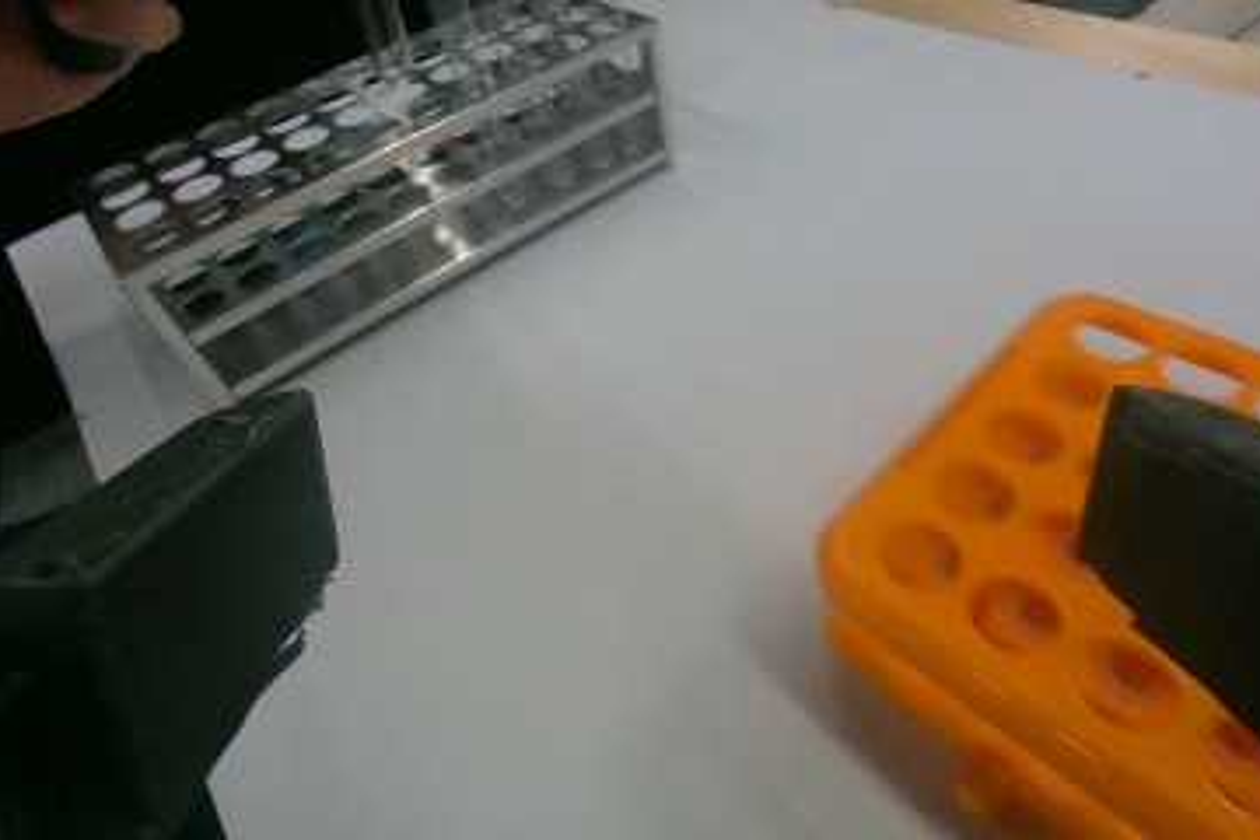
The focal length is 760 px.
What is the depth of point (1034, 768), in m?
0.16
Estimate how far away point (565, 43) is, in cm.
33.7
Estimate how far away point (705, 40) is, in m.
0.49
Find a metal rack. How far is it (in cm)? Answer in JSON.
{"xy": [309, 257], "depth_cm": 31.4}
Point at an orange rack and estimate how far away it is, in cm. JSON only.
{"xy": [978, 624], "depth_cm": 15.9}
